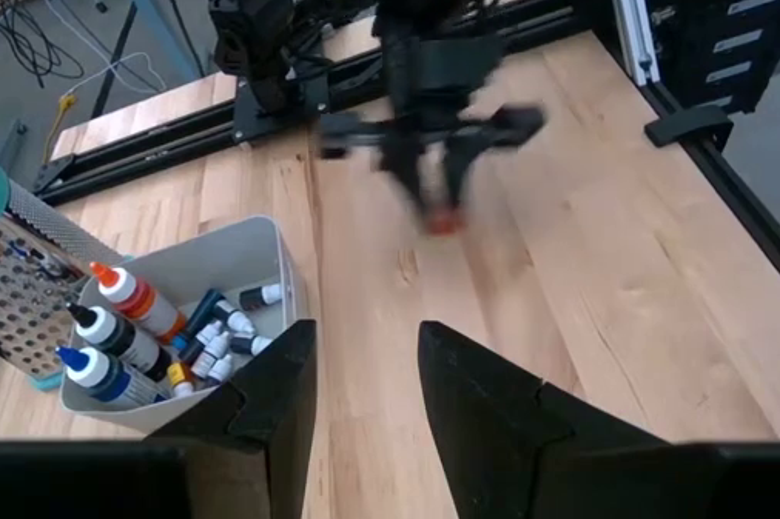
[request] What is the forward (approach-axis) distance from the jaw tips to the bottle near <133, 296>, in cm? Number only.
[reply] 29.1
[request] What side-to-side motion aligns the claw with the bottle near <133, 296>, in cm?
[reply] left 17.4
